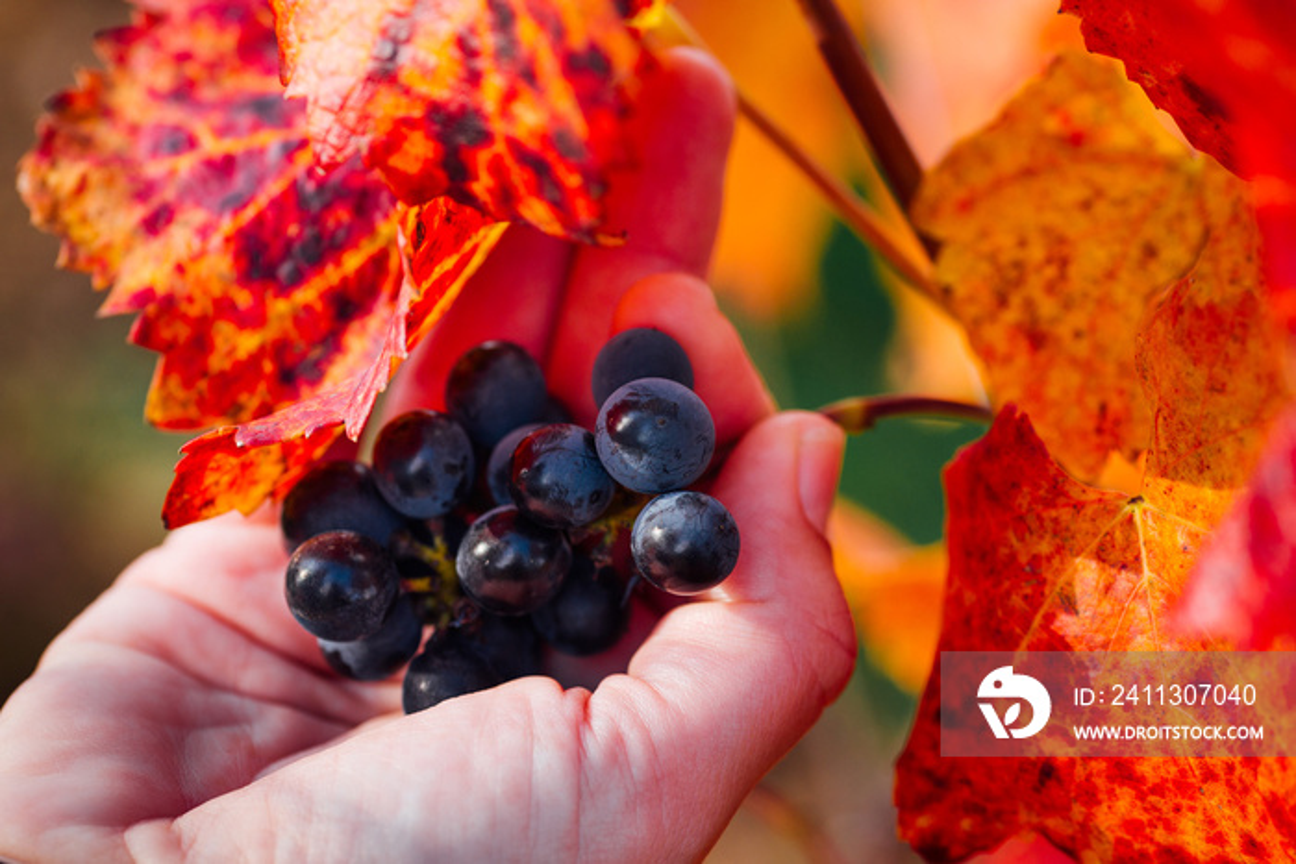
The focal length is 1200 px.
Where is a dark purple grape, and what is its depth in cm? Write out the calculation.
Pixel: (337, 504)
Edges: (284, 506), (398, 513)
Size in the image = √((398 − 284)² + (513 − 506)²) = 114 px
Physical size ≈ 1.4 cm
Depth = focal length × physical size / size in the image = 1200 × 1.4 / 114 = 14.7 cm
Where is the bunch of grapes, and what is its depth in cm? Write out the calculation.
Pixel: (508, 522)
Edges: (293, 615), (711, 430)
Size in the image = √((711 − 293)² + (615 − 430)²) = 457 px
Physical size ≈ 5.4 cm
Depth = focal length × physical size / size in the image = 1200 × 5.4 / 457 = 14.2 cm
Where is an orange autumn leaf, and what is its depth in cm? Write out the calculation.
Pixel: (1065, 250)
Edges: (1069, 54), (1069, 469)
Size in the image = 469 − 54 = 415 px
Physical size ≈ 5.4 cm
Depth = focal length × physical size / size in the image = 1200 × 5.4 / 415 = 15.6 cm
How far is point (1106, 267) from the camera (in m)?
0.154
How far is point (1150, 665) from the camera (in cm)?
12.4
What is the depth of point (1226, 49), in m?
0.091
